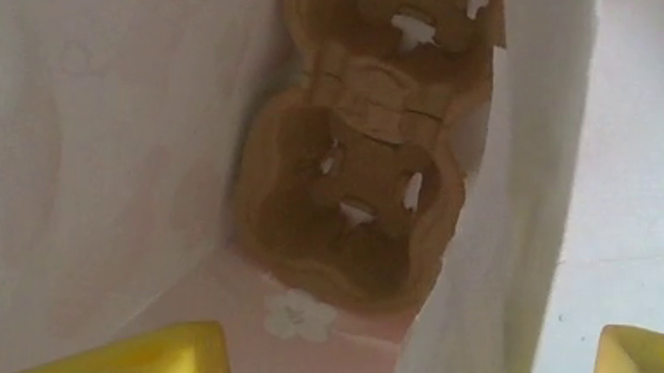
Q: If only the right half of the picture were blacked out, would the bag at pixel [75, 45] be mostly blacked out too?
A: No
Q: Which side of the image centre has room free of the bag at pixel [75, 45], left or right?
A: Right
